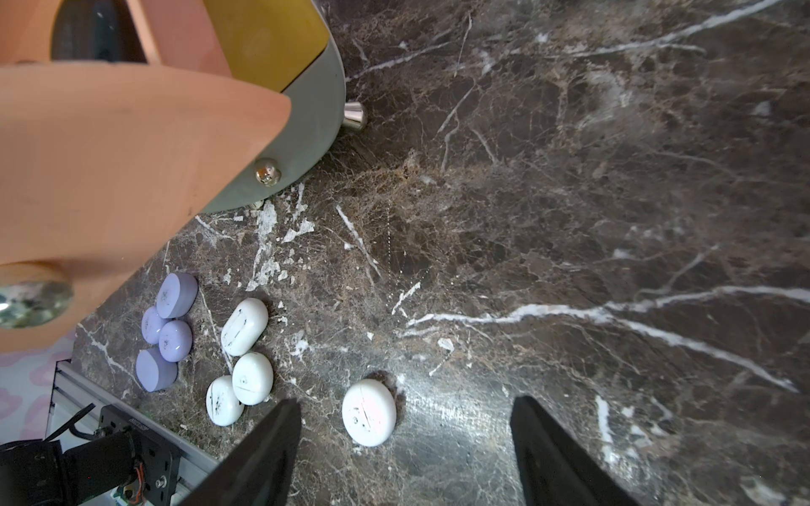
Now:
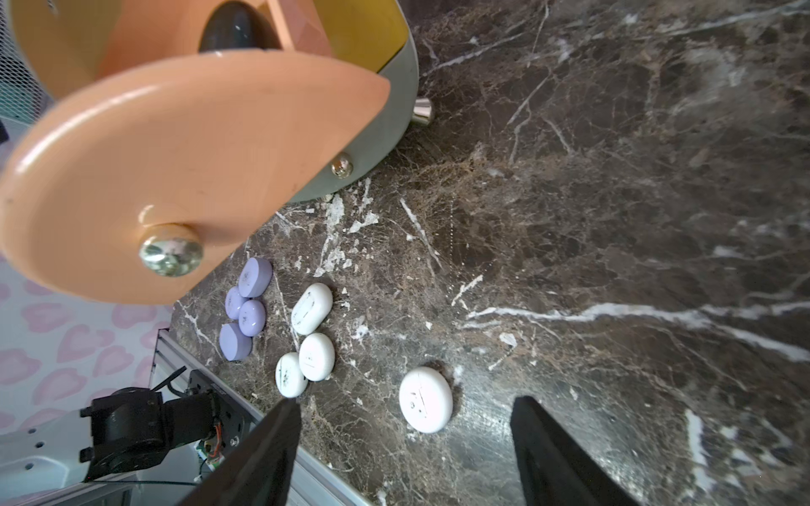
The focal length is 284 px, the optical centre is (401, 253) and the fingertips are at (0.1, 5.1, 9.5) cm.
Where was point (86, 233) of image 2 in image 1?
out of view
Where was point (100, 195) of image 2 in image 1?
out of view
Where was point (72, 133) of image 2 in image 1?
out of view
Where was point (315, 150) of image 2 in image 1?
[207, 171]
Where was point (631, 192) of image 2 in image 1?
[547, 201]
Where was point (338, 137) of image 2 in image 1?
[236, 159]
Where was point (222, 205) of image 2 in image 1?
[91, 237]
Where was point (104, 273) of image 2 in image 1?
out of view
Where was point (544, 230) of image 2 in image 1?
[474, 237]
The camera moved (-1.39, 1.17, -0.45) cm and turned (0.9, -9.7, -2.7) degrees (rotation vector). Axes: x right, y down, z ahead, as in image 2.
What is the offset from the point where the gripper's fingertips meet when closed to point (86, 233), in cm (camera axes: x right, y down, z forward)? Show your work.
Match in image 1: out of view, so can't triangulate
Estimated depth: about 10.9 cm
Right of the camera = (x - centre x) * depth / focal length = (86 - 401) * 10.9 / 284 = -12.1 cm
Down from the camera = (y - centre y) * depth / focal length = (233 - 253) * 10.9 / 284 = -0.8 cm
From the fingertips = (right, down, depth) - fingertips = (-12.1, -0.8, 10.9) - (0.1, 5.1, 9.5) = (-12.2, -5.9, 1.4) cm
Between the fingers? no
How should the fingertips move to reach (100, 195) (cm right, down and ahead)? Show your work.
Match in image 1: out of view, so can't triangulate
Estimated depth: about 9.6 cm
Right of the camera = (x - centre x) * depth / focal length = (100 - 401) * 9.6 / 284 = -10.2 cm
Down from the camera = (y - centre y) * depth / focal length = (195 - 253) * 9.6 / 284 = -2.0 cm
From the fingertips = (right, down, depth) - fingertips = (-10.2, -2.0, 9.6) - (0.1, 5.1, 9.5) = (-10.3, -7.1, 0.1) cm
Between the fingers? no
